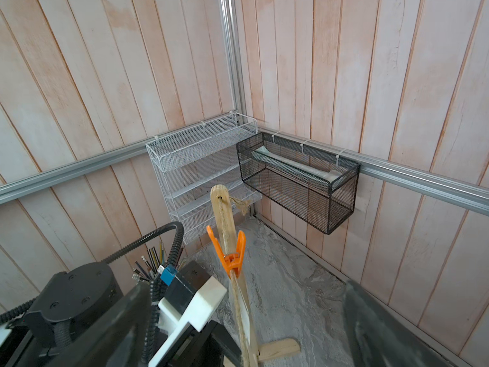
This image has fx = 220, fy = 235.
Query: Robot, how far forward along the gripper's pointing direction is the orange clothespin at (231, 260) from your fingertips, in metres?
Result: 0.100
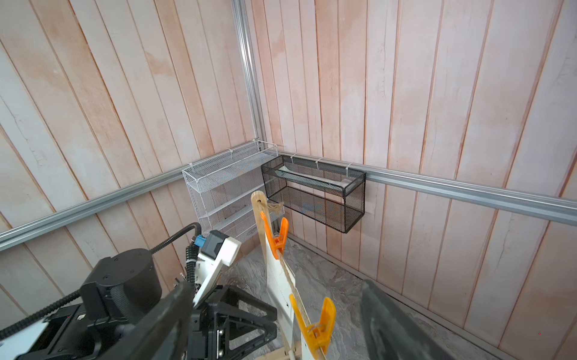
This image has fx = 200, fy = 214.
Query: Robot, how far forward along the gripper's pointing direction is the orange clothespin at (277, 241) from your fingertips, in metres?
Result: 0.147
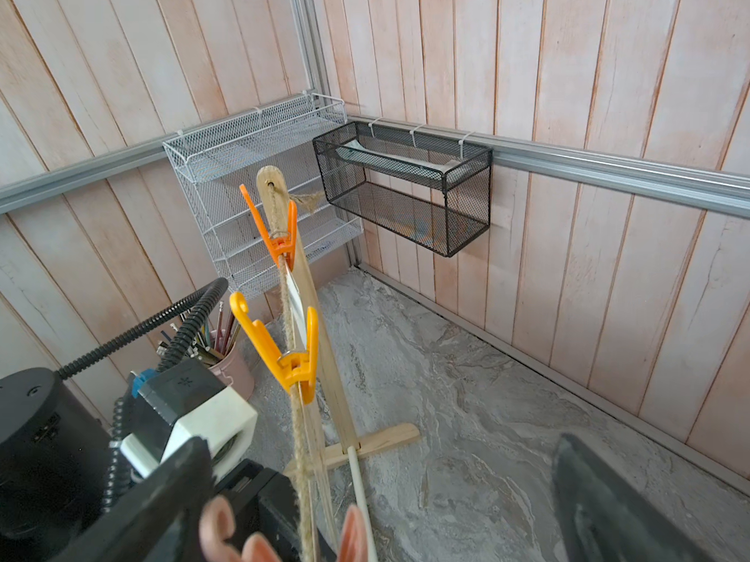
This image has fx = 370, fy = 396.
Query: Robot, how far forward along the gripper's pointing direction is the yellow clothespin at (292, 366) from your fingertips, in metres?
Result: 0.083
